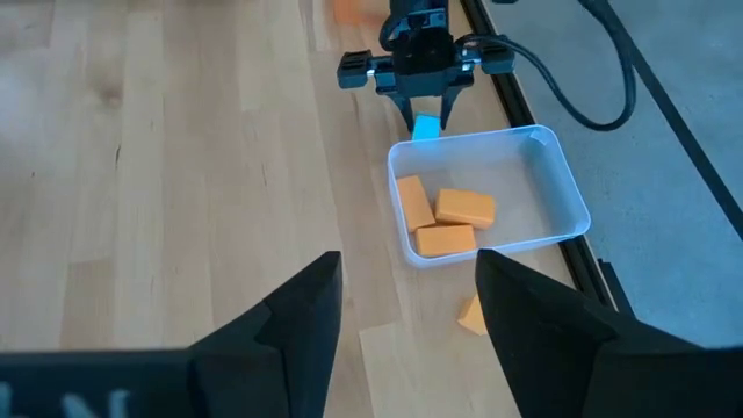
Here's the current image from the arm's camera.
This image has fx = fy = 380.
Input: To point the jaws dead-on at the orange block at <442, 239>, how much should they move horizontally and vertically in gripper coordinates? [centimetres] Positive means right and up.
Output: (6.6, -12.1)
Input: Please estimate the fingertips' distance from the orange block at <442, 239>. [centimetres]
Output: 31.1
